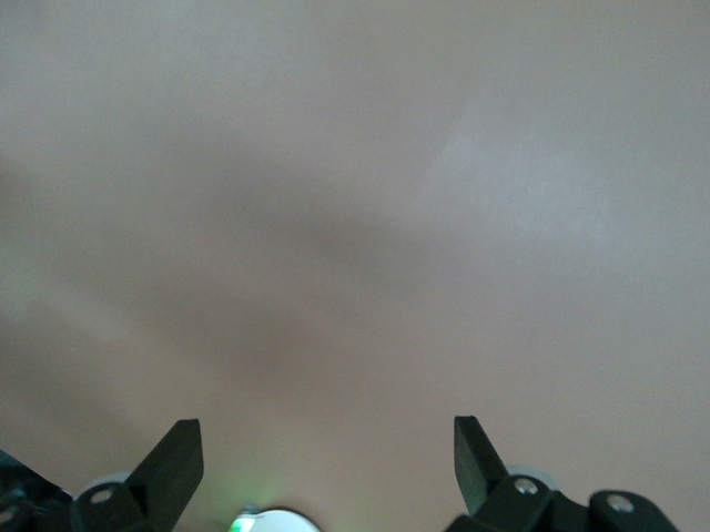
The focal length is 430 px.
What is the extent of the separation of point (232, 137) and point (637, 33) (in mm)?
533

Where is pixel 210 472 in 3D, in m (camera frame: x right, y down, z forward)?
(-0.252, 0.351, 0.729)

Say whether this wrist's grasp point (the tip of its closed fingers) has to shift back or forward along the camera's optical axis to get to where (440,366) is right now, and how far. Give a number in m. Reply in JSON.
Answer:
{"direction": "forward", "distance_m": 0.452}

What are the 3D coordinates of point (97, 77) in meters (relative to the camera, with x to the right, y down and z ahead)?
(-0.403, -0.295, 0.657)

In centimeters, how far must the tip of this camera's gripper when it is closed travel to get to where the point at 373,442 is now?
53.5

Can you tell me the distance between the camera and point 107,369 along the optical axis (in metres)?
0.739

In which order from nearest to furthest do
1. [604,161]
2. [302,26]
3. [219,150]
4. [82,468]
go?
[604,161] < [302,26] < [219,150] < [82,468]

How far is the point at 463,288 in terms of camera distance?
0.592 m

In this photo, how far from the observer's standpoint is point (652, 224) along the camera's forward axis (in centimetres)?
52.7

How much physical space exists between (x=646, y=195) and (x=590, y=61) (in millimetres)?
177

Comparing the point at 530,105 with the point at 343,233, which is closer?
the point at 530,105

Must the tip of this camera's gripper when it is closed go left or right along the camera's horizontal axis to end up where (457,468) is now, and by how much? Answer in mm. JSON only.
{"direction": "right", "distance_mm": 45}

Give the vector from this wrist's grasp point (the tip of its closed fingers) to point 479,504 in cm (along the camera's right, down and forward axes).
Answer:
(4.4, 0.5, -4.8)

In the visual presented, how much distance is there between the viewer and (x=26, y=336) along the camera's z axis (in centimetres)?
76.8

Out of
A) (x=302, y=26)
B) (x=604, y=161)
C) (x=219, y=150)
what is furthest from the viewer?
(x=219, y=150)

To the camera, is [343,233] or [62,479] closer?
[343,233]

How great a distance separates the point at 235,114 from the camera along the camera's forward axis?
62.1cm

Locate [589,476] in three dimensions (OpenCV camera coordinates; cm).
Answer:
(32.3, 29.0, 59.2)

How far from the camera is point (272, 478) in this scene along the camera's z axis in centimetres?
70.4

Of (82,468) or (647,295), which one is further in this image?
(82,468)

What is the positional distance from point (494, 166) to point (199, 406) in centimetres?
59.2

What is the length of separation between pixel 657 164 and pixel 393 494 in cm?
58.7

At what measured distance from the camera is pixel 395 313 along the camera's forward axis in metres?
0.617

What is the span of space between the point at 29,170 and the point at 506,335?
808 mm

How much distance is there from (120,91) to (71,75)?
0.091 metres

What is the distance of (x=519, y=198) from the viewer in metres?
0.556

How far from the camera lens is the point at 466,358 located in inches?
23.86
